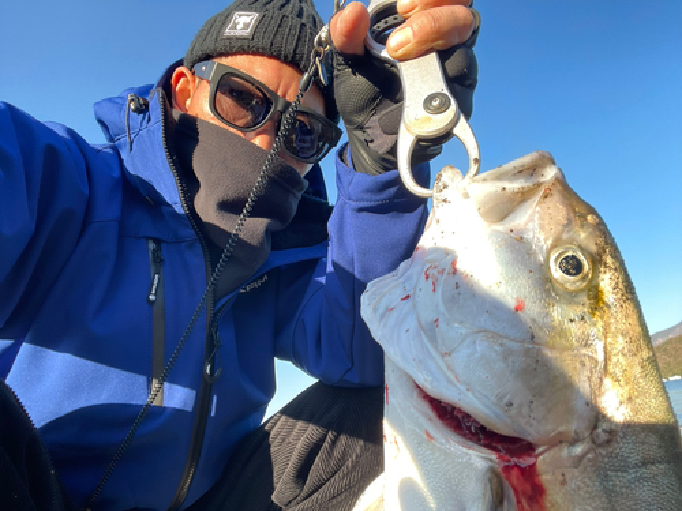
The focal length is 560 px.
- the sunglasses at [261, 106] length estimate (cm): 16.8
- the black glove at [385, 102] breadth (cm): 11.2
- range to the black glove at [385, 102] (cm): 51.5
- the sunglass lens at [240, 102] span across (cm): 5.8
